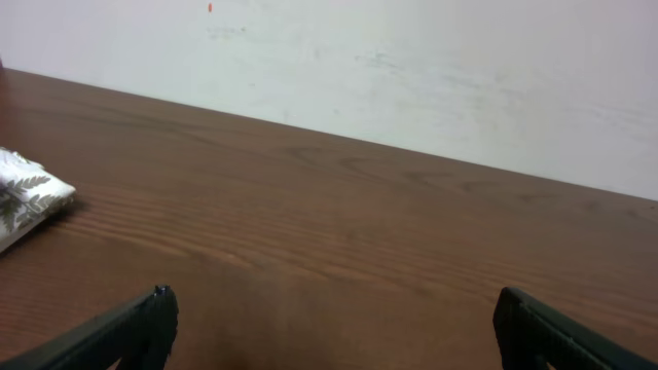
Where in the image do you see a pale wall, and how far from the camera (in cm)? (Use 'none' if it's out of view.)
(412, 62), 55.8 cm
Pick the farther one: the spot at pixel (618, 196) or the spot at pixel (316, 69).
the spot at pixel (618, 196)
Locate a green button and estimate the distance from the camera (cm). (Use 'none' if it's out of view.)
none
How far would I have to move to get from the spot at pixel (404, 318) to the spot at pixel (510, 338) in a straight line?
22.8 cm
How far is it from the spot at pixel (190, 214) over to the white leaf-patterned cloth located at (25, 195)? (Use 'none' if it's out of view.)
13.3 cm
